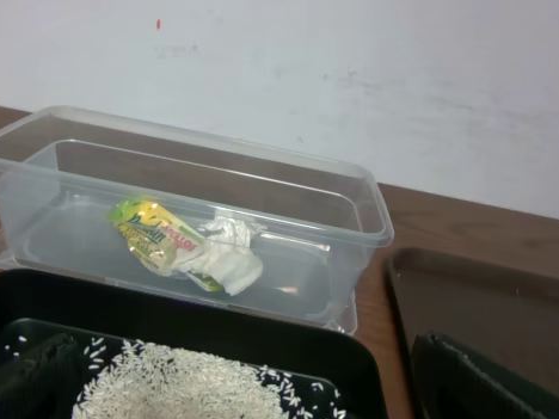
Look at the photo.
**The shallow black tray at pixel (x=34, y=304): still ahead of the fingertips after they advance 10 inches in the direction they face?
Options: No | Yes**
No

**How far does the shallow black tray at pixel (x=34, y=304) sit to either side of the jaws?
Options: 6.1 inches left | 6.1 inches right**
6.1 inches left

